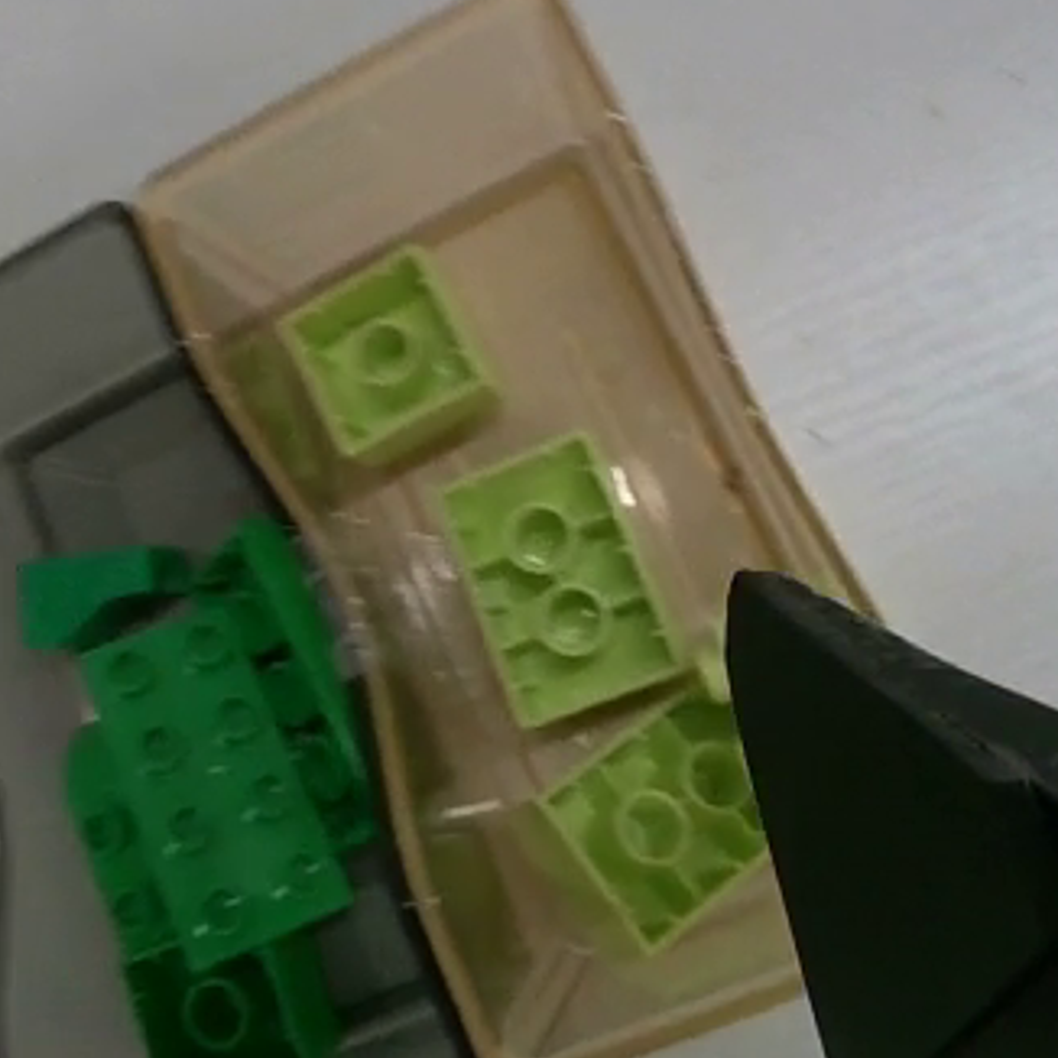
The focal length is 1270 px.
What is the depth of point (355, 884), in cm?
25.8
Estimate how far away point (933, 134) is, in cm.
24.5
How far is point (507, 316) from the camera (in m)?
0.266
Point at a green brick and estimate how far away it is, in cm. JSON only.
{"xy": [563, 595], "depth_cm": 23.3}
